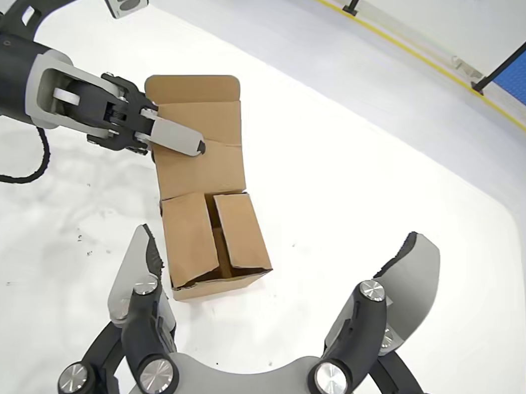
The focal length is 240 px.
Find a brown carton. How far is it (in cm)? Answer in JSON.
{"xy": [200, 209], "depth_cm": 21.2}
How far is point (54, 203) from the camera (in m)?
0.270
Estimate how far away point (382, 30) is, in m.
2.025
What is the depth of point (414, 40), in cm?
198.6
